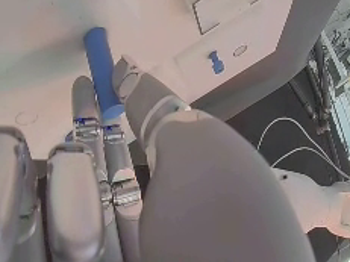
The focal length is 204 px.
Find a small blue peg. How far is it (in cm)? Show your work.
Position in the image: (99, 72)
Edges: (92, 28), (113, 116)
Size in pixels = √((113 - 92)² + (116 - 28)²) = 90 px
True size ≈ 5.6 cm
Distance from the camera = focal length · true size / size in pixels = 204 · 5.6 / 90 = 12.7 cm
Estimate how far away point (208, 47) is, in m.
0.222
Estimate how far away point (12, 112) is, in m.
0.169
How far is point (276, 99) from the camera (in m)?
0.703
